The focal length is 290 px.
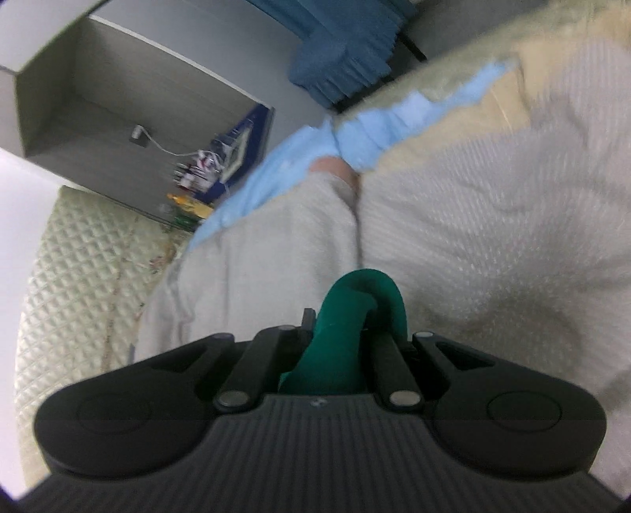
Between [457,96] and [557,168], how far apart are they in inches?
5.04

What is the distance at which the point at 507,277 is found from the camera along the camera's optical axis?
0.436ft

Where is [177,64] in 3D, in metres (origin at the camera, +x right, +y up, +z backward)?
(-0.547, 0.700, -0.852)

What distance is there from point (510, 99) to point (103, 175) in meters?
1.359

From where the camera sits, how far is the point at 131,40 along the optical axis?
0.706 m

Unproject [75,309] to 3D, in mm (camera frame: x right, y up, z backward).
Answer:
(-863, -221, -733)

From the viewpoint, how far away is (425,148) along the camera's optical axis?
0.208m

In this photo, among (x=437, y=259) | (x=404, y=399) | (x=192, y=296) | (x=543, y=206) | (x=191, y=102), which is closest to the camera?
(x=404, y=399)

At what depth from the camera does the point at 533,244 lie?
0.406 feet

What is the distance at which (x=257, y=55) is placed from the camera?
43.54 inches

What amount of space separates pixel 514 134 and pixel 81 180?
53.46 inches

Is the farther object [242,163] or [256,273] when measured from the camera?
[242,163]

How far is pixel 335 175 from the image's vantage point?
275 millimetres

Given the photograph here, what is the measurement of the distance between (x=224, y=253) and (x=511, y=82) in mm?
454

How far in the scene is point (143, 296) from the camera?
940 millimetres

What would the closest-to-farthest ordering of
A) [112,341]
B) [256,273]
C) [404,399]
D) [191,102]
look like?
[404,399]
[256,273]
[112,341]
[191,102]

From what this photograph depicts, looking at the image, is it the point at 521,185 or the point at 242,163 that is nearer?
the point at 521,185

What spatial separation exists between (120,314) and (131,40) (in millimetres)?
1033

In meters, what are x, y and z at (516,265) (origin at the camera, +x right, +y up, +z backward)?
(0.105, -0.010, -0.130)

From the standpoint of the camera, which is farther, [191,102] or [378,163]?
[191,102]

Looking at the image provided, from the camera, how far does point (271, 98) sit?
3.572ft

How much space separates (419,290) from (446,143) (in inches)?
4.30

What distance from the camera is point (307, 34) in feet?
4.560
